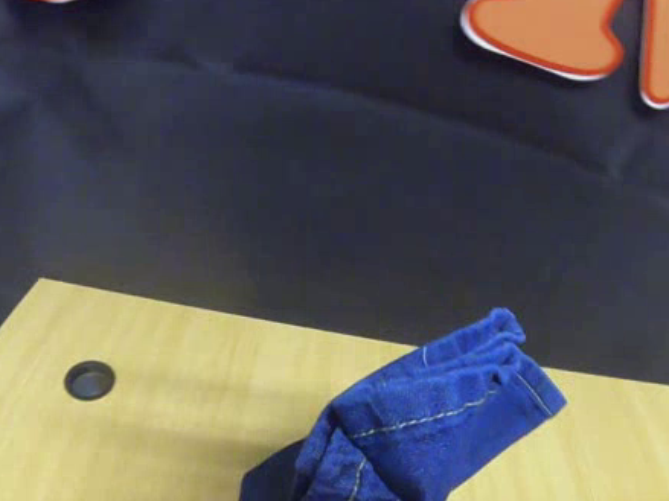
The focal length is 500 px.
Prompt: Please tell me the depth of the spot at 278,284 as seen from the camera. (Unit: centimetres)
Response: 52.4

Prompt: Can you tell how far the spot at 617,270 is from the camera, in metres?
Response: 0.458

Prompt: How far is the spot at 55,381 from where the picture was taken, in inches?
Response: 16.2

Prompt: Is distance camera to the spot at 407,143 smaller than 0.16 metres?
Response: nope

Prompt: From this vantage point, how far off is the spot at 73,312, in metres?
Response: 0.503

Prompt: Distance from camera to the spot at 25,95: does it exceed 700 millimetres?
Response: nope

